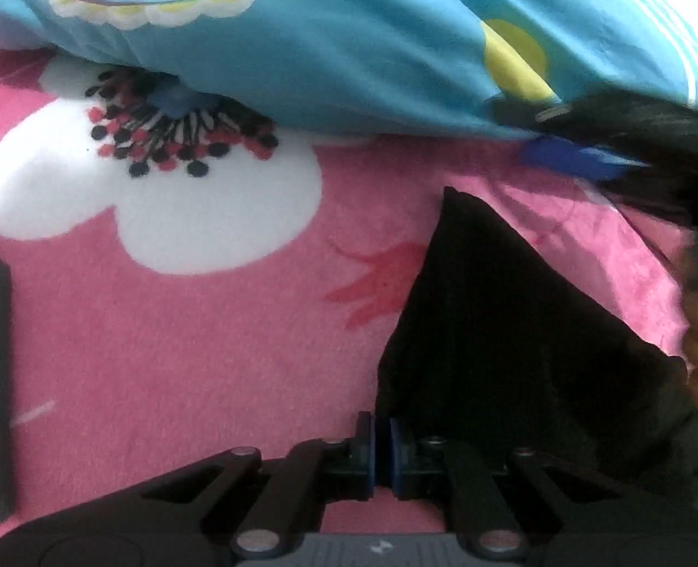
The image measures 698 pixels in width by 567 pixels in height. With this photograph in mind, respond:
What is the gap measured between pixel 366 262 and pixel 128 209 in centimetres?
11.0

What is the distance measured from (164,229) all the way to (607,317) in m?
0.24

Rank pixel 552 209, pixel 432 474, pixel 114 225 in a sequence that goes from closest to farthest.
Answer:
1. pixel 432 474
2. pixel 114 225
3. pixel 552 209

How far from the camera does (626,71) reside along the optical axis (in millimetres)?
179

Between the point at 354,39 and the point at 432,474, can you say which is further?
the point at 354,39

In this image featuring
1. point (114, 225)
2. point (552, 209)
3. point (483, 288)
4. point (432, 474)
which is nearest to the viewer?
point (432, 474)

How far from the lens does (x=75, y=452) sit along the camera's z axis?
10.5 centimetres

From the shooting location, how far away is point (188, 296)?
0.15 metres

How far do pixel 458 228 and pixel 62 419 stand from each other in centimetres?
19.3

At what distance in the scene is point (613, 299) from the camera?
246mm

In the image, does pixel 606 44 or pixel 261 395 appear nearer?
pixel 261 395

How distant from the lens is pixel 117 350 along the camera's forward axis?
128mm

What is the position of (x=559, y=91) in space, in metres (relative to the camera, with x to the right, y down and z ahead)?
(0.119, -0.115, 0.197)

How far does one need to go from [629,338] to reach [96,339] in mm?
277

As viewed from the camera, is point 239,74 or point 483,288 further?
point 483,288

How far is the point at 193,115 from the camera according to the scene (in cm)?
19.6

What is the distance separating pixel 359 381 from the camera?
156mm

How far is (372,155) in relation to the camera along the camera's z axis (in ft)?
0.73

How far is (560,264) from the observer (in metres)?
0.24

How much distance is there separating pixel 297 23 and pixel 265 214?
0.09 m

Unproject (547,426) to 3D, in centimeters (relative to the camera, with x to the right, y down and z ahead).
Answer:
(9.0, 6.4, 16.3)

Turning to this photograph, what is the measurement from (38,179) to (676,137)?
0.25 metres

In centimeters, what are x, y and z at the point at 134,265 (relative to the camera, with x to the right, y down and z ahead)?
(-8.6, -0.9, 14.8)
